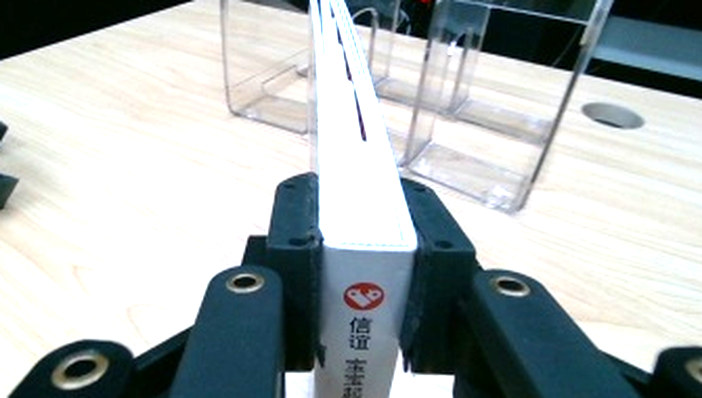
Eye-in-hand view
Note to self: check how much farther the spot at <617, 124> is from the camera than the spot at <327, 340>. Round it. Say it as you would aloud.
Thirty-two centimetres.
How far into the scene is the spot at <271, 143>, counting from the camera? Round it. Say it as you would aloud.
Thirty-five centimetres.
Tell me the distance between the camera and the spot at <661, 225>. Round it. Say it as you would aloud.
Thirty centimetres.
